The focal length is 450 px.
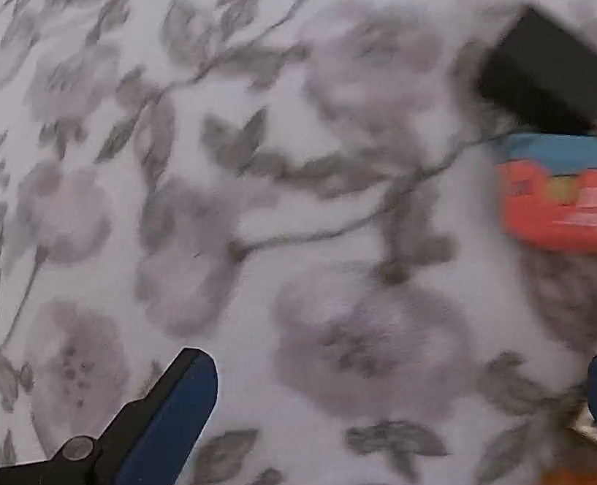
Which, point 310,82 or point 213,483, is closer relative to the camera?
point 213,483

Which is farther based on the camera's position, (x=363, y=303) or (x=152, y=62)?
(x=152, y=62)

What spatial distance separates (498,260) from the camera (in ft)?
0.511

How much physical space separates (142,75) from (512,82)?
174mm

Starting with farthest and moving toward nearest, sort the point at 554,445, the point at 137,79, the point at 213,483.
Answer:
the point at 137,79
the point at 213,483
the point at 554,445

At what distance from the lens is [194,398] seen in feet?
0.333

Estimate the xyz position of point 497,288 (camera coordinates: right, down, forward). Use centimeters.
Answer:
(7.3, 1.8, 15.4)

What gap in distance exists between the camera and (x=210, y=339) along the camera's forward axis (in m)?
0.170

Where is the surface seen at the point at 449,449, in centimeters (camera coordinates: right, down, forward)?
(5.1, 7.6, 14.3)

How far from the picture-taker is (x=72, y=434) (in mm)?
173

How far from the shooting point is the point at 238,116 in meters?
0.191

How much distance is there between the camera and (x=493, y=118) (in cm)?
16.9

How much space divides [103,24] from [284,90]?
13.4cm

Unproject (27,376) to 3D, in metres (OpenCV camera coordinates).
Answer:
(-0.136, 0.064, 0.183)

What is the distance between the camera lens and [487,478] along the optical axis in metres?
0.138

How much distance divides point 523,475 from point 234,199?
15.6cm

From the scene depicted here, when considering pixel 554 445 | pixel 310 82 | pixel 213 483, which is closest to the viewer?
pixel 554 445

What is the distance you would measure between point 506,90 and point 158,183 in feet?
0.495

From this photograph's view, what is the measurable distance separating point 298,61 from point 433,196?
0.287 ft

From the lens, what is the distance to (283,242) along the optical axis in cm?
17.3

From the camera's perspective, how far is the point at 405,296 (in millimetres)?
159

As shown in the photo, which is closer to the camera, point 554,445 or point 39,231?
point 554,445

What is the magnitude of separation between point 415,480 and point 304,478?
4.1cm
